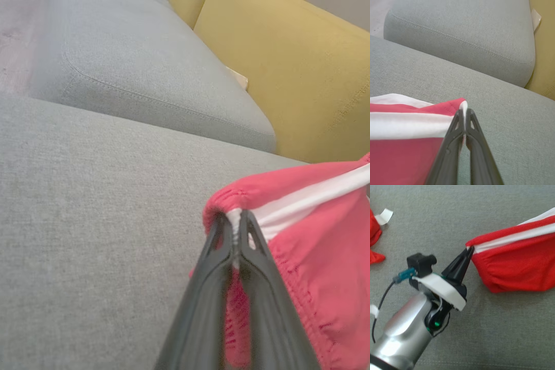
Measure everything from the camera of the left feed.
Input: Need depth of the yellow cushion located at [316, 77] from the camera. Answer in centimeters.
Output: 66.4 centimeters
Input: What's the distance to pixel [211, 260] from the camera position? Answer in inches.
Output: 3.0 inches
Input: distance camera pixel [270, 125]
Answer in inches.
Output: 28.1 inches
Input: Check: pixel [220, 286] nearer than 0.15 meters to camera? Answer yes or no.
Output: Yes
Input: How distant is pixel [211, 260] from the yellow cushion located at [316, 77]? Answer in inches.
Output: 30.1 inches
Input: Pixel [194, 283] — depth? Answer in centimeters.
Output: 6.9 centimeters
